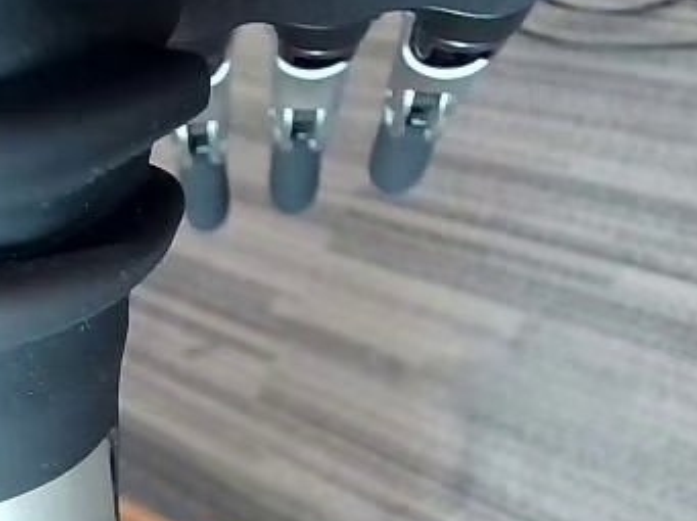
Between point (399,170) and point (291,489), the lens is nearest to point (399,170).
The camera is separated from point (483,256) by 567 millimetres.
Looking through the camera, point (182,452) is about 549 millimetres away.
